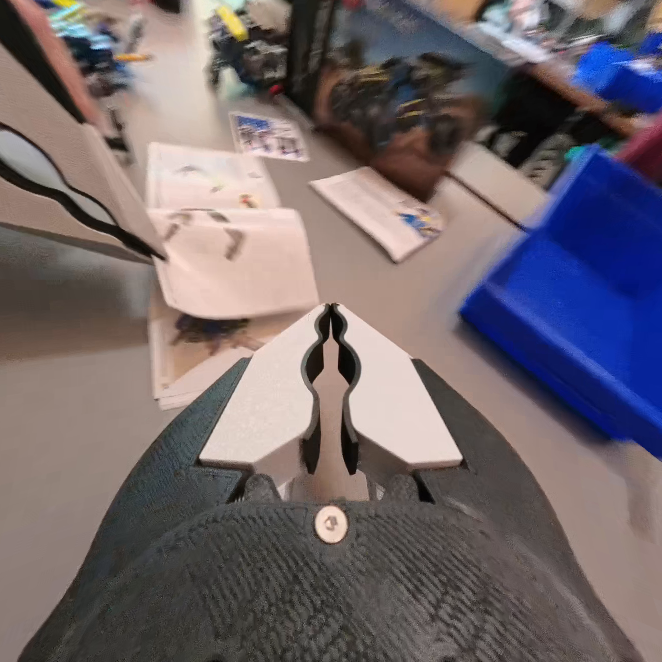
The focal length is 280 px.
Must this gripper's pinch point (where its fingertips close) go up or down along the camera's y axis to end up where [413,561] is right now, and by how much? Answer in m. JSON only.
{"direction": "down", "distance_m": 0.052}

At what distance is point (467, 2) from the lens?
12.16 inches

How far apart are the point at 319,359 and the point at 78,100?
16.9 centimetres

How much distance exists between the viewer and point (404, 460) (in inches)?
2.52

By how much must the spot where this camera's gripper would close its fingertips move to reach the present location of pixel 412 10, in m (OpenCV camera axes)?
(0.075, -0.281, 0.103)

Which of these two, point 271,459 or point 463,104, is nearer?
point 271,459

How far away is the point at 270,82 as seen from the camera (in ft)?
1.240

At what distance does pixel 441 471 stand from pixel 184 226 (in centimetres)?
18.6

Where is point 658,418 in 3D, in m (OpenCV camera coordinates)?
(0.245, 0.065, 0.208)

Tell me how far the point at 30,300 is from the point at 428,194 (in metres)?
0.384

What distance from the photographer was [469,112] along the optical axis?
0.901 ft

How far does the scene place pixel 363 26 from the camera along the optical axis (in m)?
0.282

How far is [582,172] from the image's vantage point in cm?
35.4

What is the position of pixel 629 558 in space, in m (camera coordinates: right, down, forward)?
(0.220, 0.167, 0.205)

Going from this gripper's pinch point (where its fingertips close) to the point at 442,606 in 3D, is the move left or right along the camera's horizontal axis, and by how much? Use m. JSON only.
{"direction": "right", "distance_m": 0.016}

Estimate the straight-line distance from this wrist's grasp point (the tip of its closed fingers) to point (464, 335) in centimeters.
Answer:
17.4

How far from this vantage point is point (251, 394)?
8.1 cm

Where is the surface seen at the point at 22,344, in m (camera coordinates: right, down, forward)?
(-0.181, 0.008, 0.163)

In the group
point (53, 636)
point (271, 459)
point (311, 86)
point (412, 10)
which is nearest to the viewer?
point (53, 636)

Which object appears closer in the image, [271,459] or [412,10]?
[271,459]

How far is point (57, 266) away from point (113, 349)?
0.251 ft

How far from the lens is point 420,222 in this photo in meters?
0.318

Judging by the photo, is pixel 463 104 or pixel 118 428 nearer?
pixel 118 428

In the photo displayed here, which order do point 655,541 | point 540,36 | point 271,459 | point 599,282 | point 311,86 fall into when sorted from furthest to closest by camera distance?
point 540,36
point 599,282
point 311,86
point 655,541
point 271,459

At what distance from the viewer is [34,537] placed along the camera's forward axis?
12.7 cm

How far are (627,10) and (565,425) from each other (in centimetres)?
160.8

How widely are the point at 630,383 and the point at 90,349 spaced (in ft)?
1.575
